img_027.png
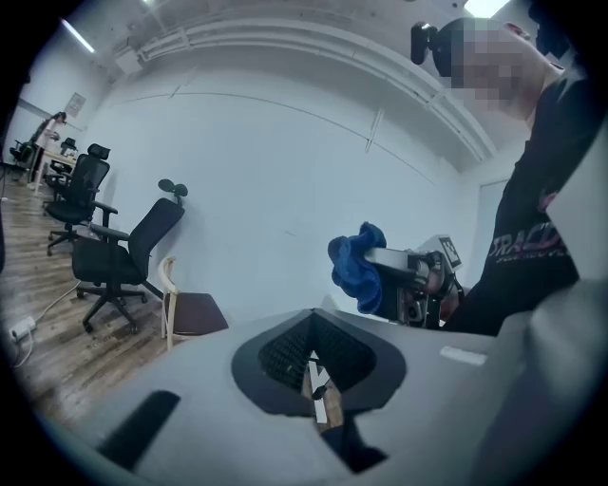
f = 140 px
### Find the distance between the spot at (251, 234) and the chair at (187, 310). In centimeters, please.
72.7 cm.

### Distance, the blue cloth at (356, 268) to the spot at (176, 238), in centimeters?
153.4 cm.

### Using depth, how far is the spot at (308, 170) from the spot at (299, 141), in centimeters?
30.9 cm.

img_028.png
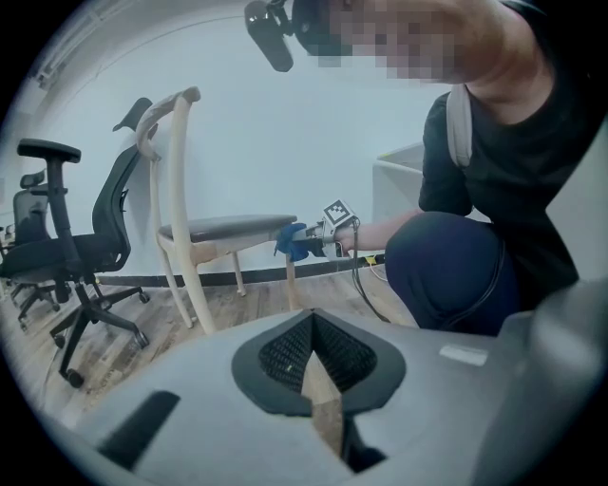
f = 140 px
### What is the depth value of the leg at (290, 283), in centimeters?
55.6 cm.

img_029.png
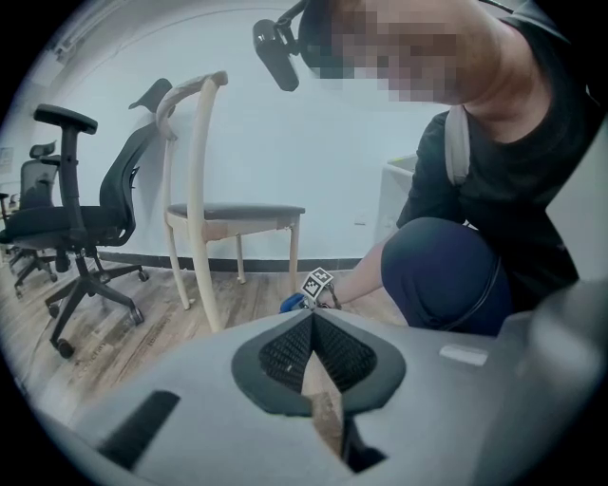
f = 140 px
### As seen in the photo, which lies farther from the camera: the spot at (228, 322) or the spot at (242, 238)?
The spot at (242, 238).

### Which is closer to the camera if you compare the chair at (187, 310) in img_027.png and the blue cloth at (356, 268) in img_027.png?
The blue cloth.

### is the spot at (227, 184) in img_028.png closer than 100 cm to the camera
Yes.

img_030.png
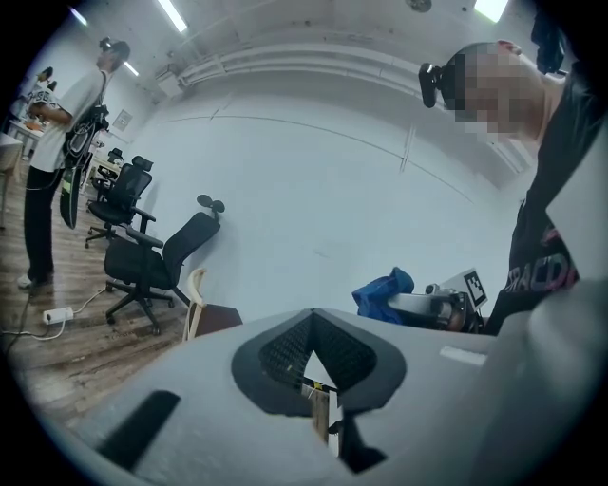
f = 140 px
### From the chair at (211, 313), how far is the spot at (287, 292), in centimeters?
55.1 cm.

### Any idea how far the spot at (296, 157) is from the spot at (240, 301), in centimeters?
137.1 cm.

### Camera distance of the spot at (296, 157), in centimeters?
120.8 cm.

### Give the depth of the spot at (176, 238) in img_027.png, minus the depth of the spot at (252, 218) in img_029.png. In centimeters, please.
72.2 cm.

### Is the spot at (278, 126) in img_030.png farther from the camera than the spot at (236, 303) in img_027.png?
Yes.

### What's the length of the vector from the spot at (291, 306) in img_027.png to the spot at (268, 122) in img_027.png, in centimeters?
172.2 cm.

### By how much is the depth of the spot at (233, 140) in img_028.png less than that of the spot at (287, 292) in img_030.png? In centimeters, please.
41.3 cm.

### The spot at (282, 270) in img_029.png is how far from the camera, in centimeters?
90.4 cm.

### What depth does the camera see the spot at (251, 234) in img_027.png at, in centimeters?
112.2 cm.

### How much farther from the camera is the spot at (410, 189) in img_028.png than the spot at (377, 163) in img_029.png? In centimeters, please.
16.1 cm.

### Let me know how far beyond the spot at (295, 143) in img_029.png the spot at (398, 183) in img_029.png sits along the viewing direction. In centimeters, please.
22.4 cm.

